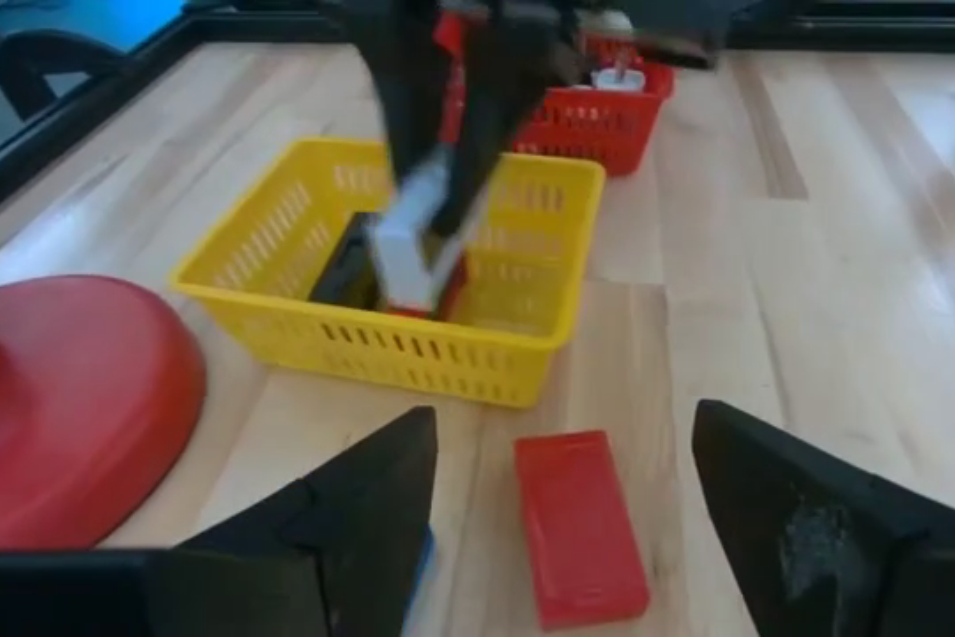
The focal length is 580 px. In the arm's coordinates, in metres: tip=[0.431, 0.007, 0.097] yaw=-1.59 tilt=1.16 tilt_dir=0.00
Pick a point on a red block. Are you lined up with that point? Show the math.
Red block: pixel (589, 575)
Spot straight below the gripper: (566, 602)
Offset right in the picture: about 0.007 m
Offset up in the picture: about 0.007 m
Picture right, in the arm's axes = (cos(yaw), sin(yaw)) = (cos(-1.59), sin(-1.59)) = (-0.019, -1.000)
Picture up, in the arm's axes = (-sin(yaw), cos(yaw)) = (1.000, -0.019)
Move = offset right * picture right + offset up * picture up = 0.007 * (-0.019, -1.000) + 0.007 * (1.000, -0.019) = (0.007, -0.007) m
Target = tip + move = (0.431, 0.007) + (0.007, -0.007) = (0.438, 0.000) m
Length of the move = sqrt(0.007^2 + (-0.007)^2) = 0.010 m
Lined up (within 0.02 m)? 0.010 < 0.02, so yes
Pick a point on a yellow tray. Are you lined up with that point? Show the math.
Yellow tray: pixel (474, 356)
Spot straight below the gripper: (566, 602)
Offset right in the picture: about -0.029 m
Offset up in the picture: about 0.075 m
Picture right, in the arm's axes = (cos(yaw), sin(yaw)) = (cos(-1.59), sin(-1.59)) = (-0.019, -1.000)
Picture up, in the arm's axes = (-sin(yaw), cos(yaw)) = (1.000, -0.019)
Move = offset right * picture right + offset up * picture up = -0.029 * (-0.019, -1.000) + 0.075 * (1.000, -0.019) = (0.076, 0.028) m
Target = tip + move = (0.431, 0.007) + (0.076, 0.028) = (0.507, 0.035) m
Length of the move = sqrt(0.076^2 + 0.028^2) = 0.081 m
Lined up (within 0.02 m)? 0.081 >= 0.02, so no
